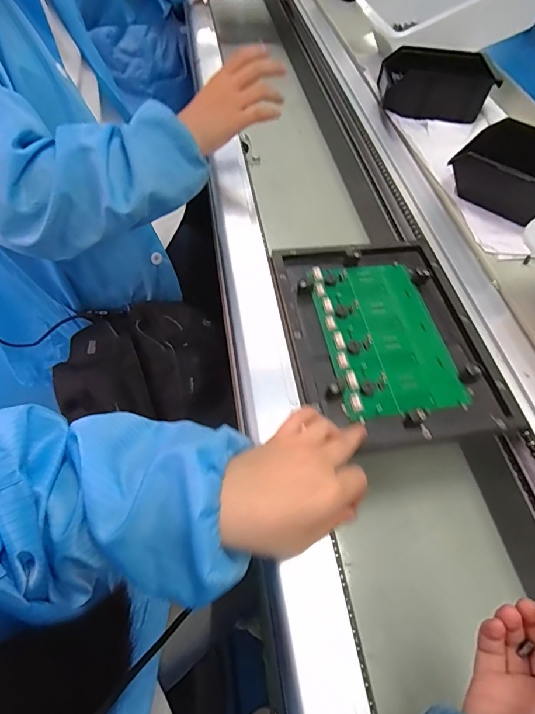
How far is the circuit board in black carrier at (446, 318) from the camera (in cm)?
42.0
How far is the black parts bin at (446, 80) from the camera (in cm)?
65.6
